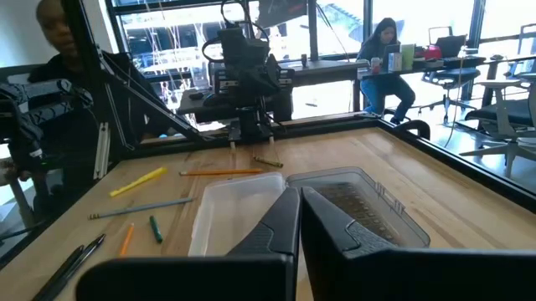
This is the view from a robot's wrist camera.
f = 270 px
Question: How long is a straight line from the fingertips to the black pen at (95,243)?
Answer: roughly 406 millimeters

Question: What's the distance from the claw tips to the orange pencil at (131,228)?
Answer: Around 405 millimeters to the orange pencil at (131,228).

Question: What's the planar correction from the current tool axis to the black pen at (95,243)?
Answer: The alignment correction needed for the black pen at (95,243) in the gripper's own frame is 269 millimeters to the left and 207 millimeters down.

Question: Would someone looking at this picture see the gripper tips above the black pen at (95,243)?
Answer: Yes.

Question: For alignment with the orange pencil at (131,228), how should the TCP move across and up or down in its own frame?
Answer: Shift 235 millimeters to the left and 206 millimeters down.

